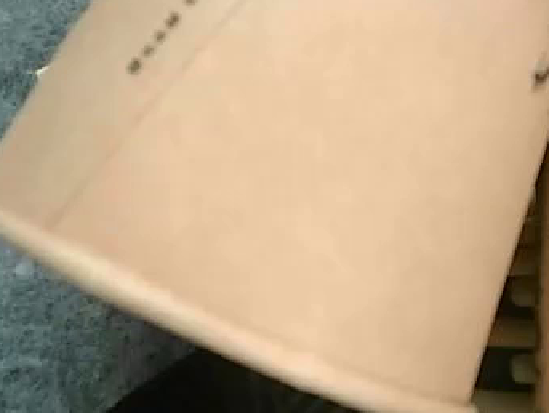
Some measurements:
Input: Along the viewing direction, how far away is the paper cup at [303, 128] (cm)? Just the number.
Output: 7.2
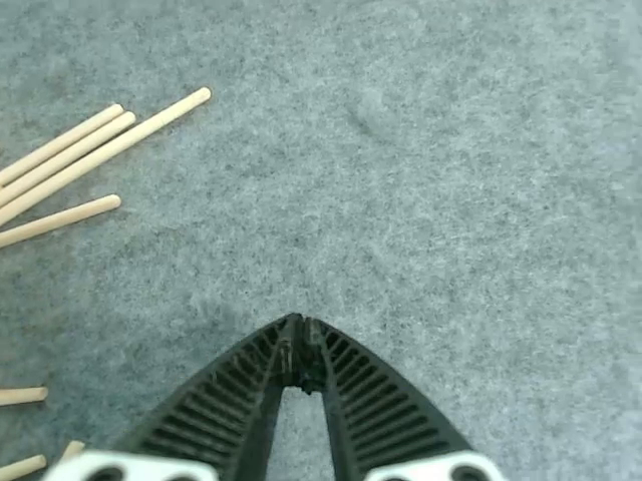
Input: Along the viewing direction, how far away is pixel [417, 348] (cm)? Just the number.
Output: 15.9
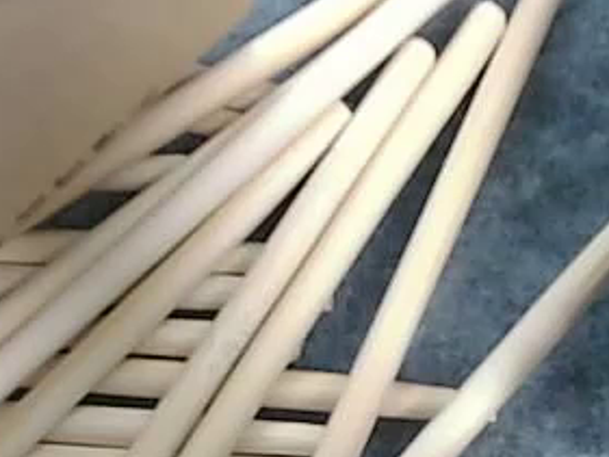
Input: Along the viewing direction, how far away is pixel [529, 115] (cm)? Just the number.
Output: 14.0
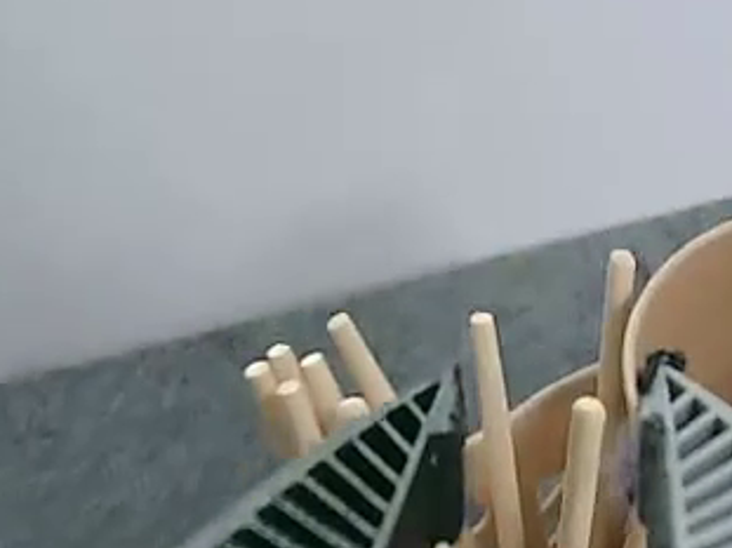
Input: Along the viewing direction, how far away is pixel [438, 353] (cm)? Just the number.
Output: 46.4
